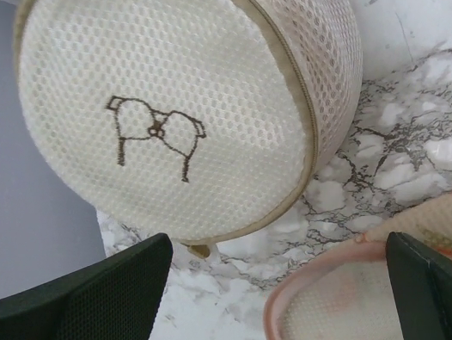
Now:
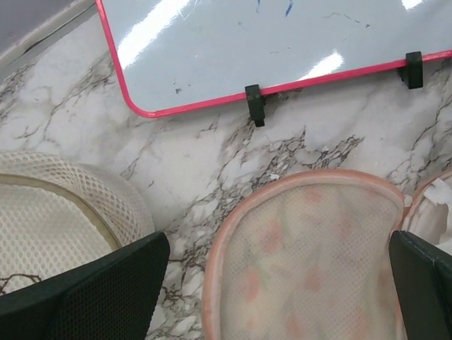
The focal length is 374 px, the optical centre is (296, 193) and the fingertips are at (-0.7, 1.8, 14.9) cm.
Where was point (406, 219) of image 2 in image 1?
out of view
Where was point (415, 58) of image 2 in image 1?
out of view
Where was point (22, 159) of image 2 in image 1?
out of view
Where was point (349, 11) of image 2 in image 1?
out of view
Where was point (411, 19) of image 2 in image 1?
out of view
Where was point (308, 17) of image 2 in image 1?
out of view
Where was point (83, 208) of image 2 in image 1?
[270, 39]
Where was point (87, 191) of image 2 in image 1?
[282, 1]
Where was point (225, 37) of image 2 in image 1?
out of view
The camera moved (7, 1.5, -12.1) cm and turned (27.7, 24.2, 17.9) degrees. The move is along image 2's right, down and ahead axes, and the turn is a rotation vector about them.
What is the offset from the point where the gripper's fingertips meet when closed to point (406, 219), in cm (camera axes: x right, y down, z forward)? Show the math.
In image 1: out of view, so can't triangulate
Depth by eye ≈ 32.2 cm
Right of the camera = (x - centre x) * depth / focal length = (406 - 296) * 32.2 / 374 = 9.5 cm
Down from the camera = (y - centre y) * depth / focal length = (219 - 193) * 32.2 / 374 = 2.2 cm
Offset = (right, down, depth) - fingertips = (9.5, 2.2, 32.2) - (-0.7, 1.8, 14.9) = (10.2, 0.4, 17.3) cm
Would the fingertips close on that exact spot? no
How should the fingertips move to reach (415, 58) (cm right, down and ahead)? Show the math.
In image 1: out of view, so can't triangulate
Depth by eye ≈ 32.3 cm
Right of the camera = (x - centre x) * depth / focal length = (415 - 296) * 32.3 / 374 = 10.3 cm
Down from the camera = (y - centre y) * depth / focal length = (58 - 193) * 32.3 / 374 = -11.7 cm
Offset = (right, down, depth) - fingertips = (10.3, -11.7, 32.3) - (-0.7, 1.8, 14.9) = (11.0, -13.5, 17.4) cm
Would the fingertips close on that exact spot? no
